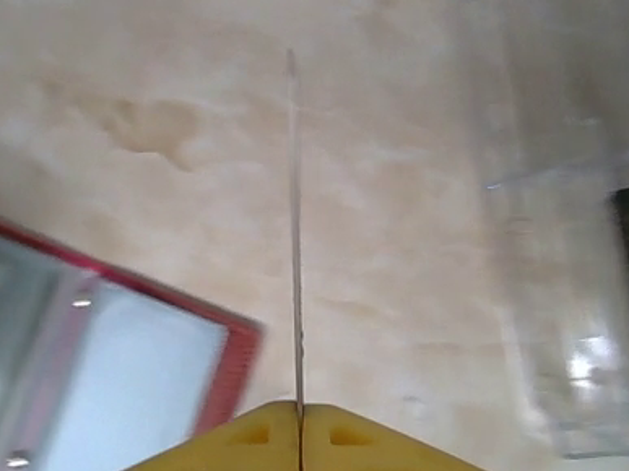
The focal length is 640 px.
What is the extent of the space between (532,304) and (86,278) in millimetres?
186

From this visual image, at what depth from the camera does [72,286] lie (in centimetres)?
27.6

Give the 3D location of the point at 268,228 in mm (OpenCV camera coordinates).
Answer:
(-19, -3, 269)

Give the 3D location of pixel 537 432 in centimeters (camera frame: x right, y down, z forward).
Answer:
(8.7, 7.7, 25.6)

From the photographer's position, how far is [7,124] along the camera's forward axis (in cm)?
28.2

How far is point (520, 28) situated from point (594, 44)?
30mm

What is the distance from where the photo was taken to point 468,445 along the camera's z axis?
0.258 meters

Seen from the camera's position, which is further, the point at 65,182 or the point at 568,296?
the point at 65,182

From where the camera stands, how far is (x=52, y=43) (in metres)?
0.281

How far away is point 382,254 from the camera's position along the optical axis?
264 mm

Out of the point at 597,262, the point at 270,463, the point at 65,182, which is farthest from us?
the point at 65,182

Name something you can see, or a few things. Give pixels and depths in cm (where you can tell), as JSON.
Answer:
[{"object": "clear plastic rack", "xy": [592, 124]}, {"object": "thin card", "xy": [294, 220], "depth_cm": 26.7}]

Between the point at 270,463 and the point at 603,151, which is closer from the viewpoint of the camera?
the point at 270,463

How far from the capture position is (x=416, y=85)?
0.264 meters

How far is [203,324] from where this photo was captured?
270 mm

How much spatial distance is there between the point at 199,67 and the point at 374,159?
0.283 ft

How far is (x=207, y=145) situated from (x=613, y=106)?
167 millimetres

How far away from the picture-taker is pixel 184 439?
0.269 metres
